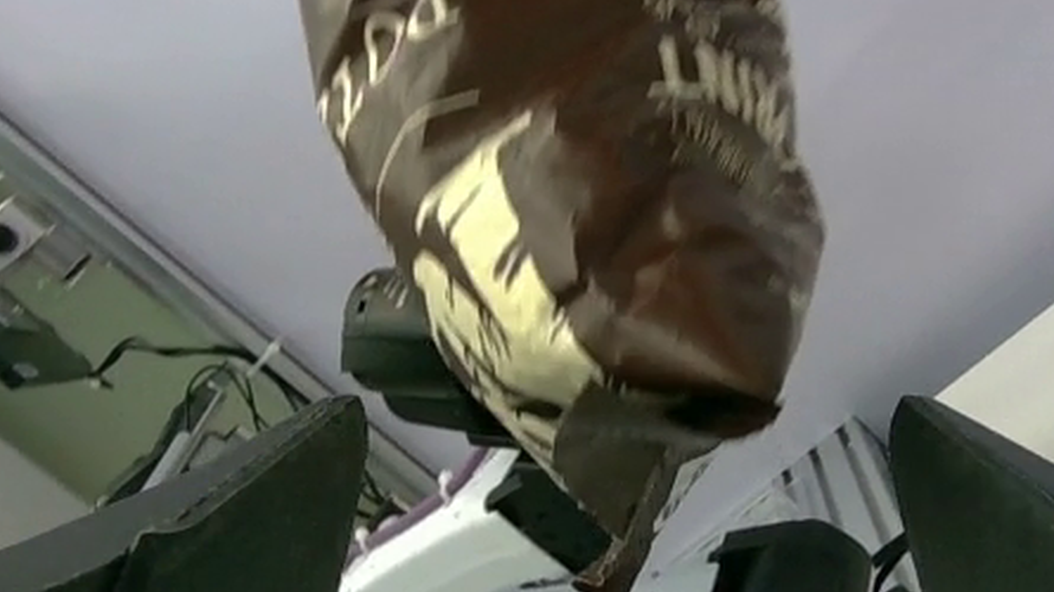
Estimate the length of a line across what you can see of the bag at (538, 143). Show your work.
Actual size ≈ 8.4 cm
Endpoints: (354, 179), (791, 94)
Apparent size = sqrt((791 - 354)^2 + (179 - 94)^2) = 445 px
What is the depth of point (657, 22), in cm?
16.0
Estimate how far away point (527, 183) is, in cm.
14.9
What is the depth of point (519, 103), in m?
0.154
